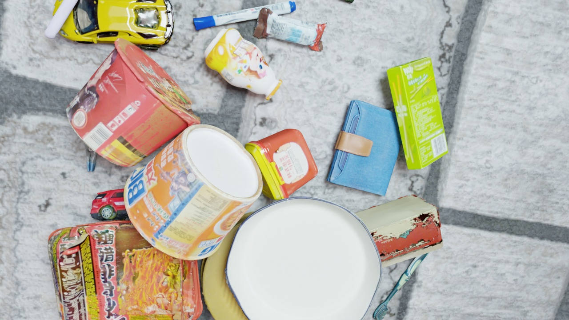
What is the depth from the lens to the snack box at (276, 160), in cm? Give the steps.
Edge pixels: (264, 137), (287, 198)
True span across the view ~ 9.3 cm
Span in pixels = sqrt((287 - 264)**2 + (198 - 137)**2) = 65 px
Focal length ~ 410 px
Distance = focal length * true span / span in pixels = 410 * 9.3 / 65 = 58.7 cm
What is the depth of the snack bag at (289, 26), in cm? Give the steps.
Edge pixels: (257, 20), (322, 35)
True span across the view ~ 9.5 cm
Span in pixels = sqrt((322 - 257)**2 + (35 - 20)**2) = 67 px
Distance = focal length * true span / span in pixels = 410 * 9.5 / 67 = 58.1 cm
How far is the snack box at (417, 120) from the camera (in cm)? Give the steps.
Edge pixels: (408, 62), (429, 164)
True span across the view ~ 15.9 cm
Span in pixels = sqrt((429 - 408)**2 + (164 - 62)**2) = 104 px
Distance = focal length * true span / span in pixels = 410 * 15.9 / 104 = 62.7 cm
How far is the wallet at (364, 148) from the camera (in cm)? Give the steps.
Edge pixels: (381, 107), (354, 188)
True span across the view ~ 13.1 cm
Span in pixels = sqrt((381 - 354)**2 + (188 - 107)**2) = 85 px
Distance = focal length * true span / span in pixels = 410 * 13.1 / 85 = 63.2 cm
